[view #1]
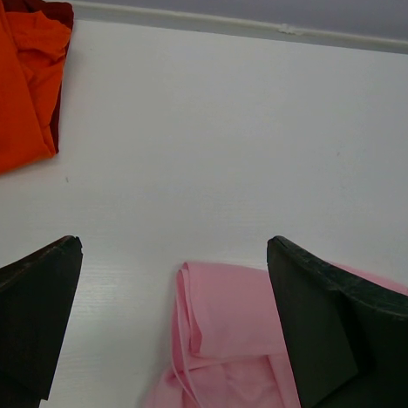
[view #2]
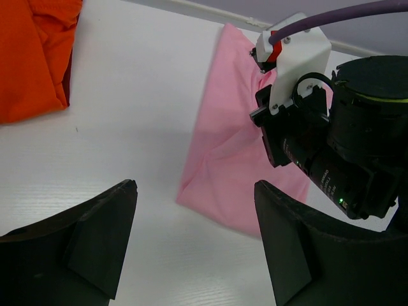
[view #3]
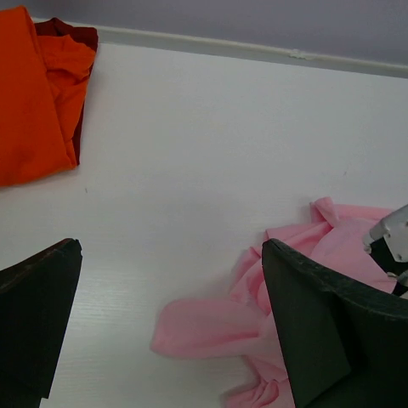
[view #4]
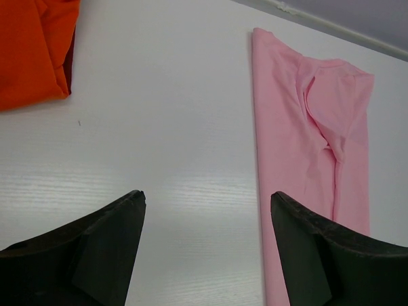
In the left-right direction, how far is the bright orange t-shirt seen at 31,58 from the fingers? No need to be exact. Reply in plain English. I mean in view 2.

I'd say 21 centimeters to the left.

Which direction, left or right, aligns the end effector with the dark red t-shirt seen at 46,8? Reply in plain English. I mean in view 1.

left

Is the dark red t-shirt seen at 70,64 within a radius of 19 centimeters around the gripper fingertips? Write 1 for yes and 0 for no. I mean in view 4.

0

